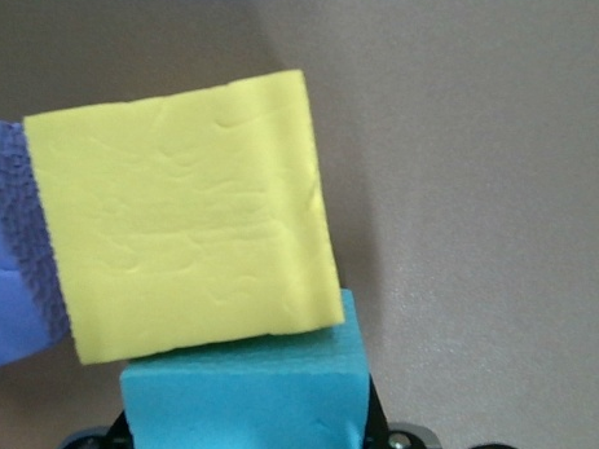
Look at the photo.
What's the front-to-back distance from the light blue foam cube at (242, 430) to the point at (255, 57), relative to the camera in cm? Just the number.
4.8
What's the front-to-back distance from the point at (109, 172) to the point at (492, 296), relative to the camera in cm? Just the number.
6.6
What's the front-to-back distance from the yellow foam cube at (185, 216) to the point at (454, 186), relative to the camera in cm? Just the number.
5.9
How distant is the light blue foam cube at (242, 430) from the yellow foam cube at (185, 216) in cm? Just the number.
5.1
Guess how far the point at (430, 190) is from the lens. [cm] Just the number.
17.0
